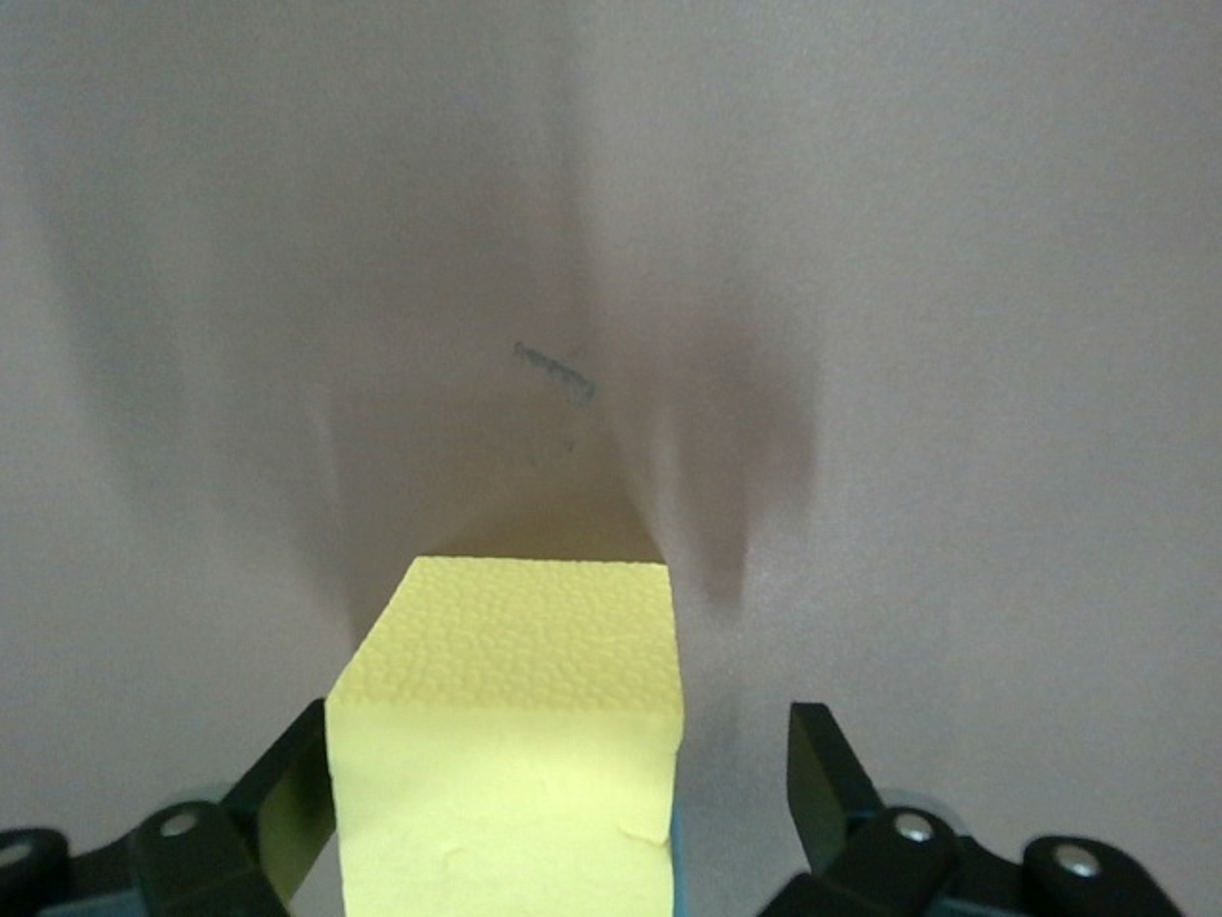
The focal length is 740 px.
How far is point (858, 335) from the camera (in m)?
0.160
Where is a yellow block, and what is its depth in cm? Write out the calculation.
Position in the image: (506, 705)
Edges: (329, 737), (678, 737)
Span in the image = 678 - 329 = 349 px
Actual span ~ 5.7 cm
Depth = focal length * actual span / span in the image = 740 * 5.7 / 349 = 12.1 cm
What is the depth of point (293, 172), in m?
0.152
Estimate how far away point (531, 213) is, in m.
0.154
